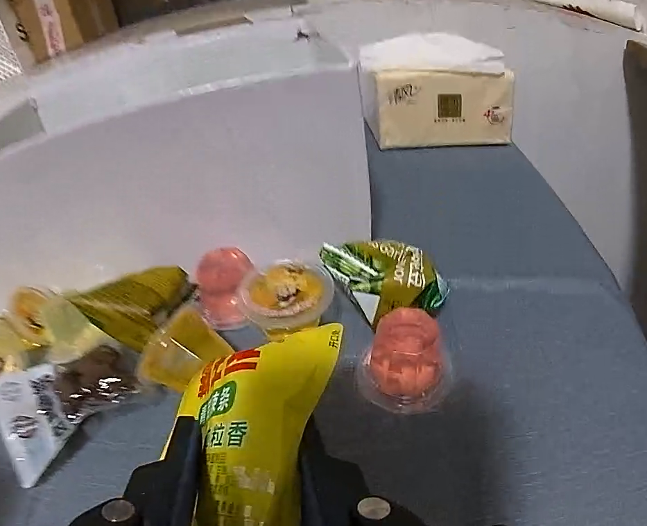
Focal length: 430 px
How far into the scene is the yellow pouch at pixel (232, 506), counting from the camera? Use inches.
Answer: 3.3 inches
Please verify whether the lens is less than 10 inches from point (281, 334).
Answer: yes
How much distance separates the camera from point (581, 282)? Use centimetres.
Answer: 23.6 centimetres
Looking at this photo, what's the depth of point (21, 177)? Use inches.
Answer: 7.4 inches
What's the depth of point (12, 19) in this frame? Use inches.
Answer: 23.6 inches
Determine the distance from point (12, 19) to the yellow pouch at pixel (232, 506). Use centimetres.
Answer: 97.3 centimetres
